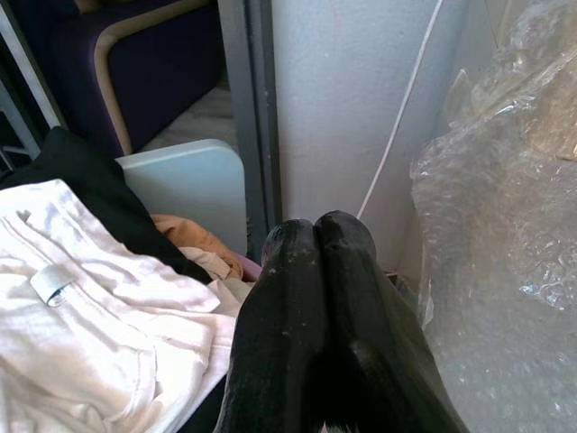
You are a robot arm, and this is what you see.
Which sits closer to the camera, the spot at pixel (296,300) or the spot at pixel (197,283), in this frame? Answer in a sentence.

In the depth comparison of the spot at pixel (296,300) and the spot at pixel (197,283), the closer one is the spot at pixel (296,300).

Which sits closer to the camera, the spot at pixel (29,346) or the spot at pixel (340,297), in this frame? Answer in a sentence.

In the depth comparison of the spot at pixel (29,346) and the spot at pixel (340,297), the closer one is the spot at pixel (340,297).

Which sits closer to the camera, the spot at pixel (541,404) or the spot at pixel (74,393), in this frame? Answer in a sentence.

In the depth comparison of the spot at pixel (541,404) and the spot at pixel (74,393), the closer one is the spot at pixel (541,404).

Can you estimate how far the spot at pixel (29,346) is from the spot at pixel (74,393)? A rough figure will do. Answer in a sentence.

The distance separating the spot at pixel (74,393) and the spot at pixel (29,346) is roughly 42 millimeters.

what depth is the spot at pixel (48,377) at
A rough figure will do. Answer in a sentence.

The photo places the spot at pixel (48,377) at a depth of 218 millimeters.

